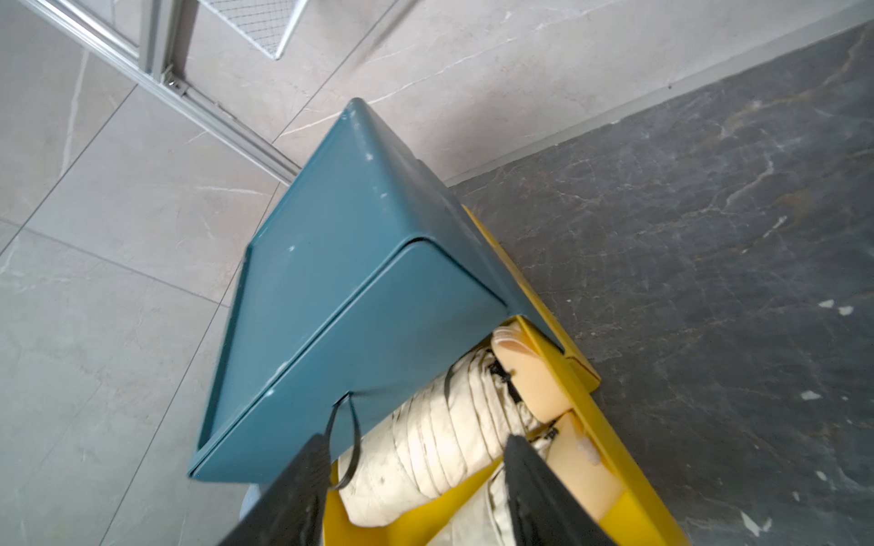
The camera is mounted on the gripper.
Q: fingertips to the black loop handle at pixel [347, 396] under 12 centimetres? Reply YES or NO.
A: YES
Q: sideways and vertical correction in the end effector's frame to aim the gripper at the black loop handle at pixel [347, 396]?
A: left: 3.9 centimetres, down: 3.7 centimetres
